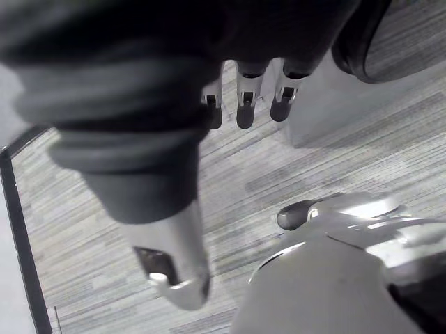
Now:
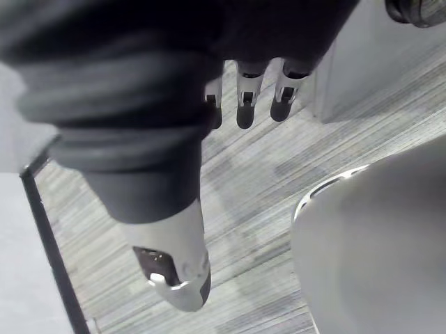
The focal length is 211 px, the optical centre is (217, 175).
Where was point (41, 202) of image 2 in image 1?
[15, 185]
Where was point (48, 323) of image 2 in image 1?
[8, 307]
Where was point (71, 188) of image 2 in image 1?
[47, 175]
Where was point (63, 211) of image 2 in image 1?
[36, 197]
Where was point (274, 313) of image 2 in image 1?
[227, 322]
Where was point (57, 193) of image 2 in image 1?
[32, 177]
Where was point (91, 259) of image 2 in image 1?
[59, 249]
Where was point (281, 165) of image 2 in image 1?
[252, 182]
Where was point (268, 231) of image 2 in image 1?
[231, 243]
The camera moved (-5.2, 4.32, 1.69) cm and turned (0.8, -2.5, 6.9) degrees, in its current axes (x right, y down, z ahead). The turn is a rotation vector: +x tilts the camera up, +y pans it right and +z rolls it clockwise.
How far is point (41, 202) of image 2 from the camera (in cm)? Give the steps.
Match in image 1: (15, 185)
Lens distortion: small
Corrected for the turn = (15, 185) rotated by (-0.8, 2.5, -6.9) degrees = (34, 210)
Parallax in y = 210 - 202 = 8 px, too small to triangulate
Depth by eye ≈ 100.0 cm
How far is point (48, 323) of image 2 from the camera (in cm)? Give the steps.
Match in image 1: (8, 307)
Lens distortion: too large to triangulate
Depth by eye ≈ 77.1 cm
